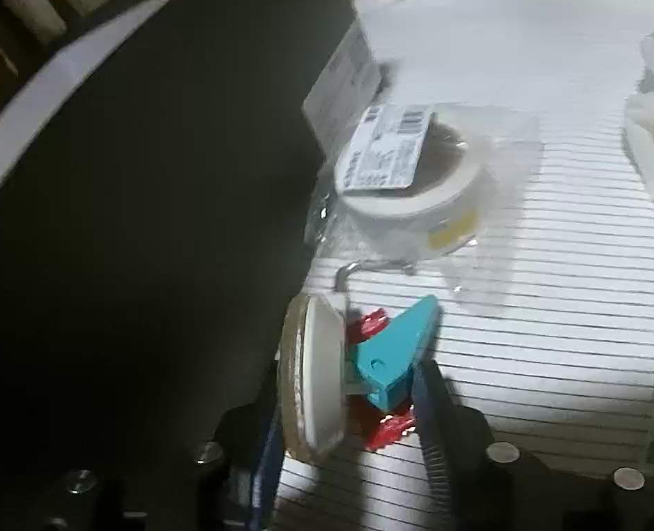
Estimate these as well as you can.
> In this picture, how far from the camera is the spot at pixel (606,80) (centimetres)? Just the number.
17.1
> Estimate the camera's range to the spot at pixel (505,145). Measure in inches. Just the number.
6.8
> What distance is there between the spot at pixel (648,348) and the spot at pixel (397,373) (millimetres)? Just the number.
83
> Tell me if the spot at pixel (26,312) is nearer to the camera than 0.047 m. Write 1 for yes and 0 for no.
0
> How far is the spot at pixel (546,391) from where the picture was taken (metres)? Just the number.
0.116
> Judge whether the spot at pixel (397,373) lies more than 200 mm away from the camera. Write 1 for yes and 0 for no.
0
